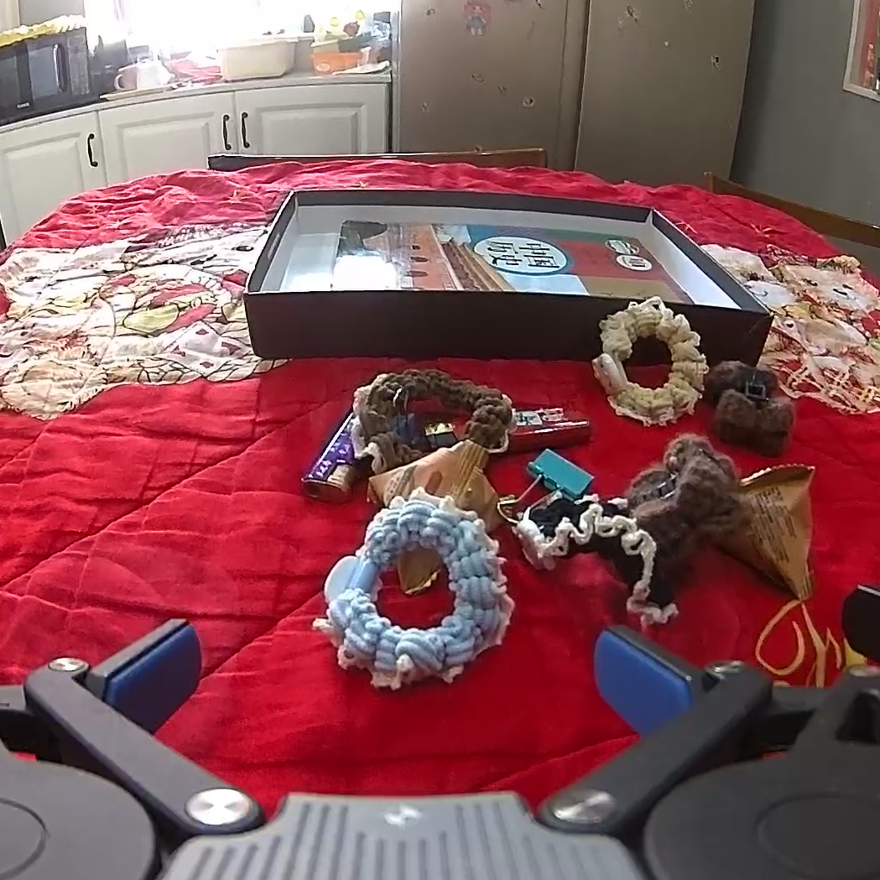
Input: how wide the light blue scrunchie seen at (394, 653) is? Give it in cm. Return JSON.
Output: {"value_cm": 6}
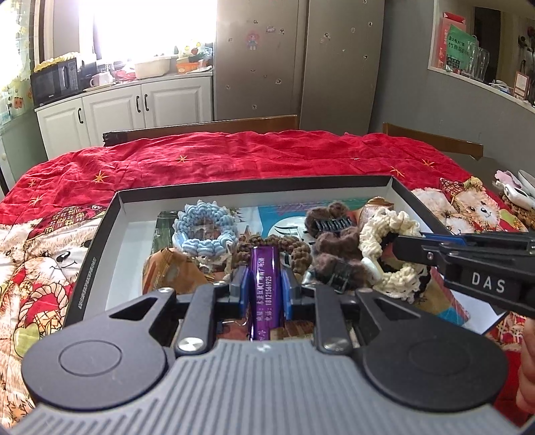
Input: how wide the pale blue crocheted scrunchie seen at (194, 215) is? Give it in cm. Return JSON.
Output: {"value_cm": 6}
